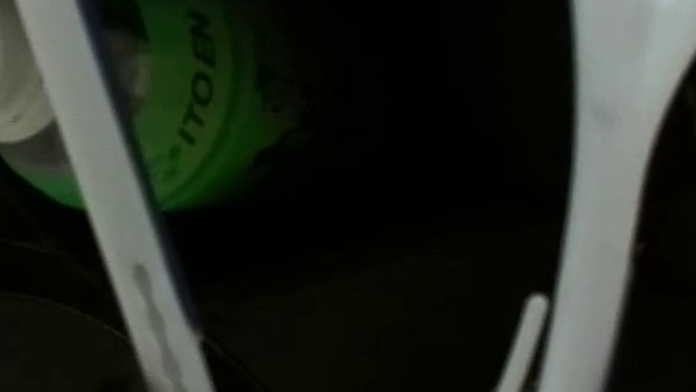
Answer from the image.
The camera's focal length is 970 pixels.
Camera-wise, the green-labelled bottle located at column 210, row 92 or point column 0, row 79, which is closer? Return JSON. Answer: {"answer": "point column 0, row 79"}
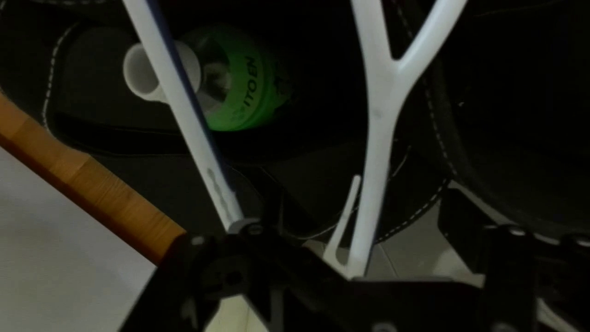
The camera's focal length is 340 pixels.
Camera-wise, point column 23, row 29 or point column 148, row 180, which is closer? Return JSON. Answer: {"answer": "point column 23, row 29"}
